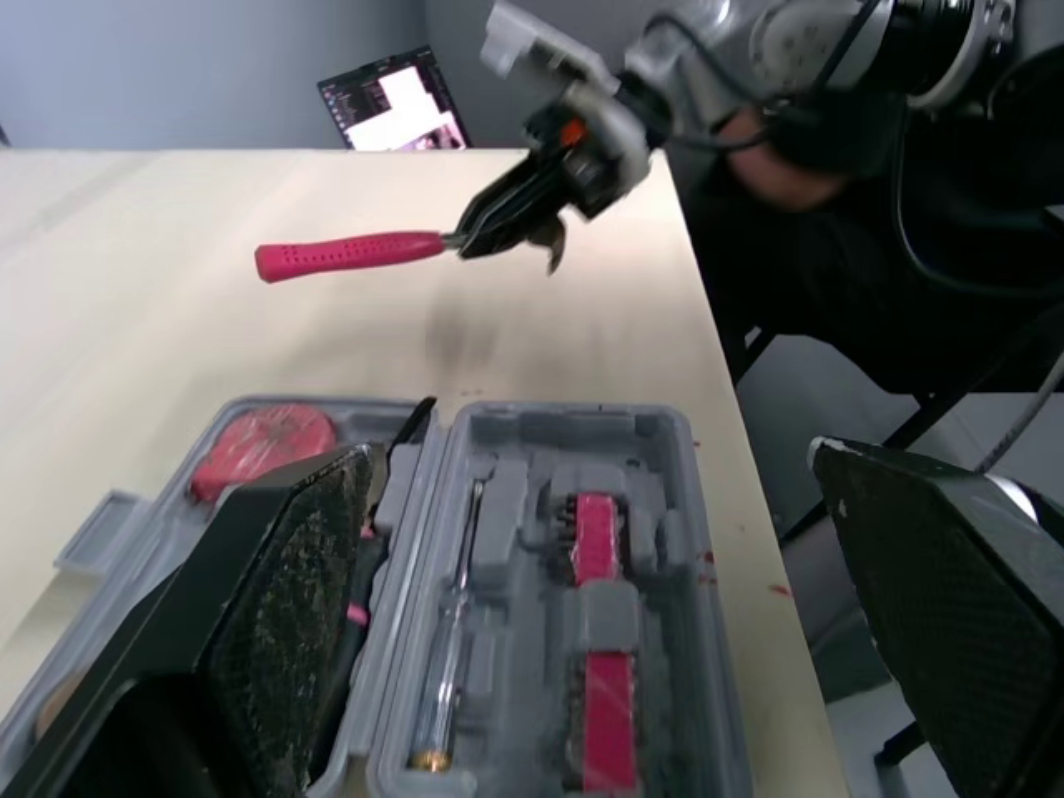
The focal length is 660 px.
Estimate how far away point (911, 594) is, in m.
0.078
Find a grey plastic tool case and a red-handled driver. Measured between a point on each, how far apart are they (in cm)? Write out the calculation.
Grey plastic tool case: at (537, 453), depth ≈ 32.4 cm
Red-handled driver: at (278, 261), depth ≈ 35.6 cm
Gap in the image plane ≈ 17.5 cm
Depth gap = 35.6 − 32.4 = 3.2 cm
Total distance = √(gap in the image plane² + depth gap²) = √(17.5² + 3.2²) = 17.8 cm
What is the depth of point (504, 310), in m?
0.439
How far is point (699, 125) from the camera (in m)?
0.346
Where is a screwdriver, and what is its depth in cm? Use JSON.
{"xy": [449, 652], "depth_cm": 23.8}
